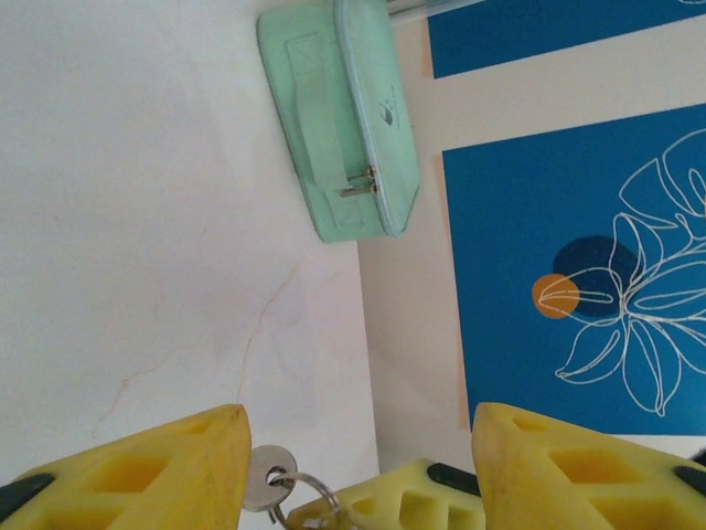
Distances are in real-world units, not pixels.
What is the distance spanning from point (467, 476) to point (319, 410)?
1.130ft

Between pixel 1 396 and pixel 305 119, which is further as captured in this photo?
pixel 305 119

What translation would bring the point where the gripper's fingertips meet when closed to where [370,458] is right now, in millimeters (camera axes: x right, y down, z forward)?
(20, 230, 489)

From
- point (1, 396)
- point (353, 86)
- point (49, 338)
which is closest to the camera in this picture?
point (1, 396)

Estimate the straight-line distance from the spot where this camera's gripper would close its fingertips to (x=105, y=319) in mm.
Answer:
186

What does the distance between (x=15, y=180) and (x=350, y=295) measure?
0.418 metres

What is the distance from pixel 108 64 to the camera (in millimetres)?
243

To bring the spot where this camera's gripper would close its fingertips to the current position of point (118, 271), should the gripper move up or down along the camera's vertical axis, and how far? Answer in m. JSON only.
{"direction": "up", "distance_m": 0.030}

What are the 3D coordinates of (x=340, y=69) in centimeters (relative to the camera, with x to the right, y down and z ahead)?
(-1.3, -17.6, 39.4)

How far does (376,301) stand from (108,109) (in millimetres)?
495

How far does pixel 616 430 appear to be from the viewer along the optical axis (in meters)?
0.574

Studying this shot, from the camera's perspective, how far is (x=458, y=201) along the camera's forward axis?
643 millimetres

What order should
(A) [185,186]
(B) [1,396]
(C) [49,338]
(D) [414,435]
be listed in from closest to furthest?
(B) [1,396], (C) [49,338], (A) [185,186], (D) [414,435]

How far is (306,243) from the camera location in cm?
46.5

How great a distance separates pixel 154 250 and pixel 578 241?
0.541 metres

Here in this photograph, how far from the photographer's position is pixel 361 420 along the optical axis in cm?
56.6

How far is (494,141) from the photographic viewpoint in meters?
0.627

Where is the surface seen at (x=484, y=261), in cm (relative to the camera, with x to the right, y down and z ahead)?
(19.0, -0.2, 63.0)

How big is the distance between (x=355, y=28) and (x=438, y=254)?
347mm

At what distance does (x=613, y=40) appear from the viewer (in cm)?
57.9

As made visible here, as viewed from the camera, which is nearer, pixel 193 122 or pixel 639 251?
pixel 193 122

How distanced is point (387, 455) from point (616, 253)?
1.453 ft

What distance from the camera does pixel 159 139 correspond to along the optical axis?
0.275m

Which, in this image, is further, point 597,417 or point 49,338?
point 597,417

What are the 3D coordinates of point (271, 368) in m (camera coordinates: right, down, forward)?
(-0.071, 0.091, 0.373)

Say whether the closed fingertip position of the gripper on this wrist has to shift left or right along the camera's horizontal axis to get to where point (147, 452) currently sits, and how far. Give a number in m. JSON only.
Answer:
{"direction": "left", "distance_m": 0.036}

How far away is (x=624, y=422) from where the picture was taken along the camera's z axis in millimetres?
571
